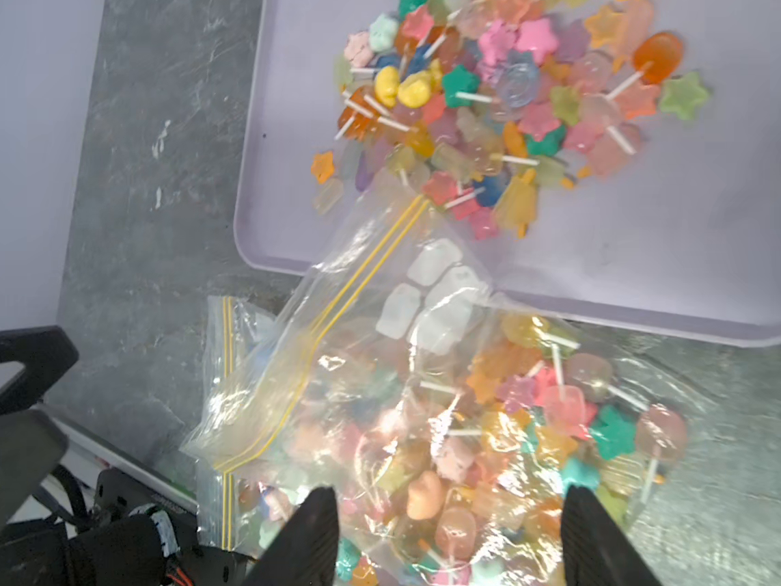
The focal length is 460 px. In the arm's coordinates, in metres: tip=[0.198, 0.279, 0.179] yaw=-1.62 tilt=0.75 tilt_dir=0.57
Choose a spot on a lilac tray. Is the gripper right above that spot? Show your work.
Lilac tray: at (699, 245)
Spot straight below the gripper: (596, 402)
Gap right in the image ~ 0.051 m
Gap up in the image ~ 0.074 m
Image right, in the arm's axes = (cos(yaw), sin(yaw)) = (cos(-1.62), sin(-1.62)) = (-0.049, -0.999)
Image up, in the arm's axes = (-sin(yaw), cos(yaw)) = (0.999, -0.049)
Move = gap right * image right + gap up * image up = 0.051 * (-0.049, -0.999) + 0.074 * (0.999, -0.049) = (0.071, -0.055) m
Target = tip + move = (0.198, 0.279) + (0.071, -0.055) = (0.269, 0.224) m
Distance to move = sqrt(0.071**2 + (-0.055)**2) = 0.090 m
Lined up (within 0.02 m)? 0.090 >= 0.02, so no
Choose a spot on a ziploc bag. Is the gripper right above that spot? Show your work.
Ziploc bag: at (426, 396)
Spot straight below the gripper: (596, 402)
Gap right in the image ~ -0.094 m
Gap up in the image ~ -0.003 m
Image right, in the arm's axes = (cos(yaw), sin(yaw)) = (cos(-1.62), sin(-1.62)) = (-0.049, -0.999)
Image up, in the arm's axes = (-sin(yaw), cos(yaw)) = (0.999, -0.049)
Move = gap right * image right + gap up * image up = -0.094 * (-0.049, -0.999) + (-0.003) * (0.999, -0.049) = (0.002, 0.094) m
Target = tip + move = (0.198, 0.279) + (0.002, 0.094) = (0.200, 0.373) m
Distance to move = sqrt(0.002**2 + 0.094**2) = 0.094 m
Lined up (within 0.02 m)? 0.094 >= 0.02, so no
